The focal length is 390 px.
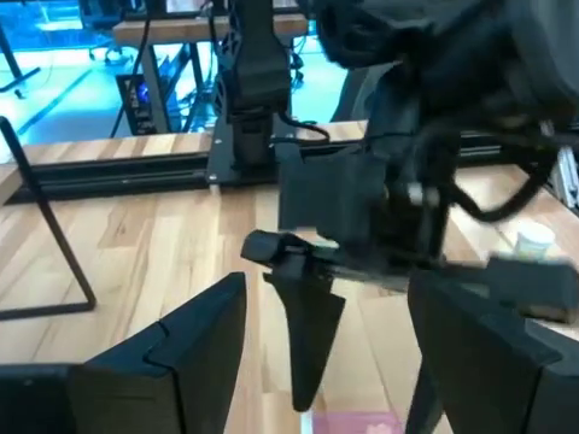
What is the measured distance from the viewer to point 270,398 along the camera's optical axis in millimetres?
277

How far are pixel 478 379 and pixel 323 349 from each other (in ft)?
0.557

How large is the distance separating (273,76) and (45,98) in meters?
3.481

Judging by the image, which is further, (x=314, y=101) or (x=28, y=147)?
(x=314, y=101)

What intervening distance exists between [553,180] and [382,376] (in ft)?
1.182

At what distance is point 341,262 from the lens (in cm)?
21.9

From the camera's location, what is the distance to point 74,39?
367.1 cm

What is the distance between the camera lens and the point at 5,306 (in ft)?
1.170

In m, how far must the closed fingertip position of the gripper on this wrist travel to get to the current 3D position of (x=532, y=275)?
0.094

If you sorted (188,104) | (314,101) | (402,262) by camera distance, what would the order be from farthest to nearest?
1. (314,101)
2. (188,104)
3. (402,262)

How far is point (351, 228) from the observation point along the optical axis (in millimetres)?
160

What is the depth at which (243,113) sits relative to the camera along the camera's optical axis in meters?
0.465

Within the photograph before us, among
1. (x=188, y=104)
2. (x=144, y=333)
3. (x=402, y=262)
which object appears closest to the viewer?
(x=144, y=333)

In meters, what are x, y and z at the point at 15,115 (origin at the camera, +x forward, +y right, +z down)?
(2.928, -2.065, -0.767)

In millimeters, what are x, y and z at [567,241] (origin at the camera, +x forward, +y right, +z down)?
(403, 291, 26)

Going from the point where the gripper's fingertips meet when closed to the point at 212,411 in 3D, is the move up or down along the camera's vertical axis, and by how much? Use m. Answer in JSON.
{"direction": "down", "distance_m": 0.018}

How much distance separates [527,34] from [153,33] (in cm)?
165.6

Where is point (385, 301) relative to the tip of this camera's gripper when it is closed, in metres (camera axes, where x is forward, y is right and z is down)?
(0.238, 0.075, 0.056)

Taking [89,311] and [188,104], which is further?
[188,104]

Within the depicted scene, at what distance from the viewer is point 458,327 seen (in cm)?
7.9

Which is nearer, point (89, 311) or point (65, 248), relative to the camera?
point (65, 248)

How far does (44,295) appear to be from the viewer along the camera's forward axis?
366 mm

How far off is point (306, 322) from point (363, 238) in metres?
0.084

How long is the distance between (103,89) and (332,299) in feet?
12.023

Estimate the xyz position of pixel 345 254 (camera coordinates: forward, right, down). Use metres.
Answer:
(0.215, 0.031, 0.021)

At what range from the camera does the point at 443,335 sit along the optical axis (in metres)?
0.086

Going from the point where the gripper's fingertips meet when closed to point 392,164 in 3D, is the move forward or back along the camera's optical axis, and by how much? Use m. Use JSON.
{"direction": "forward", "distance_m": 0.058}
